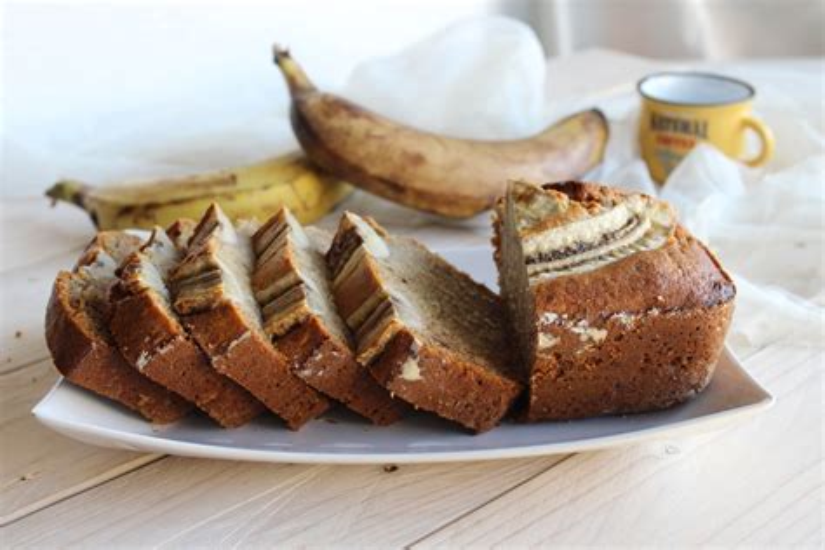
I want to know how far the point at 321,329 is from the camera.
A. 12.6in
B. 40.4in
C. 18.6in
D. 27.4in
D

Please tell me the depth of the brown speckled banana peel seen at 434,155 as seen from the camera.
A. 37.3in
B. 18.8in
A

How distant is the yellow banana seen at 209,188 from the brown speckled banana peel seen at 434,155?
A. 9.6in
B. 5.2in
B

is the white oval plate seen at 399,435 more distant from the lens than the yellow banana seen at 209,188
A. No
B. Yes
A

